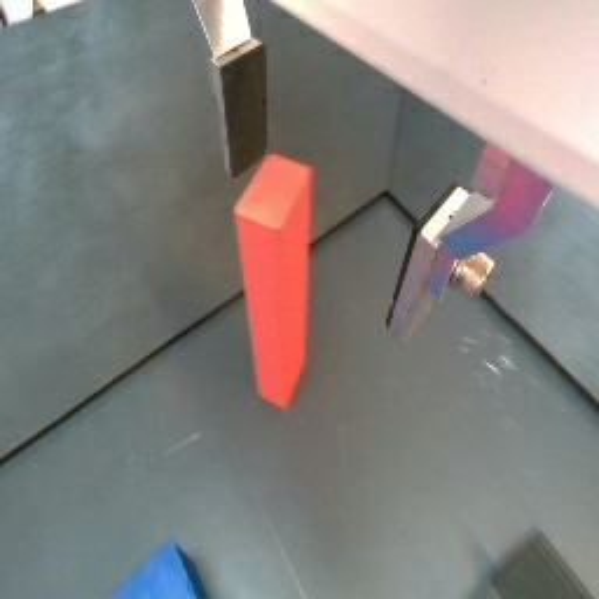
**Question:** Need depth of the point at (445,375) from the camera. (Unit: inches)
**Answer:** 12.3 in

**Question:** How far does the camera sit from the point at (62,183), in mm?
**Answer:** 276 mm

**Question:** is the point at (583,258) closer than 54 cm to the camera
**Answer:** Yes

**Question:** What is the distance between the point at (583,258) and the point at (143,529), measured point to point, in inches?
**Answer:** 14.8 in

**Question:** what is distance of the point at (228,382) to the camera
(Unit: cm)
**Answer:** 31.0 cm

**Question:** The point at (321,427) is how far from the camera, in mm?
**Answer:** 291 mm

